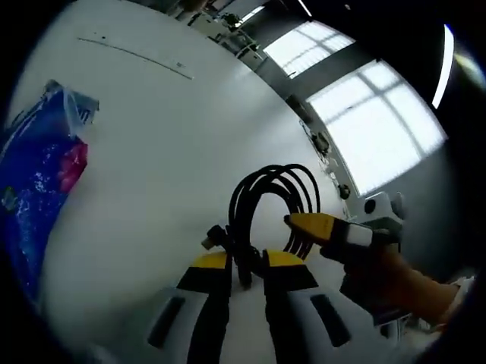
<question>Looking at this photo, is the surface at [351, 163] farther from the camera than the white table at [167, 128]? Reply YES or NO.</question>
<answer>YES.</answer>
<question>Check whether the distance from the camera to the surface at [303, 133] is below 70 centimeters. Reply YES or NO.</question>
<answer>NO.</answer>
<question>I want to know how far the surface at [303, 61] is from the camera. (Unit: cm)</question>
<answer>The camera is 245.4 centimeters from the surface at [303, 61].</answer>
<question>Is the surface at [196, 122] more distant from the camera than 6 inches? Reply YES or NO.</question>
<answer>YES.</answer>
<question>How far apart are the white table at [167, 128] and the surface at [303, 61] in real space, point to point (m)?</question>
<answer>I'd say 3.513 meters.</answer>
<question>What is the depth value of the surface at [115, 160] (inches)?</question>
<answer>The camera is 4.3 inches from the surface at [115, 160].</answer>
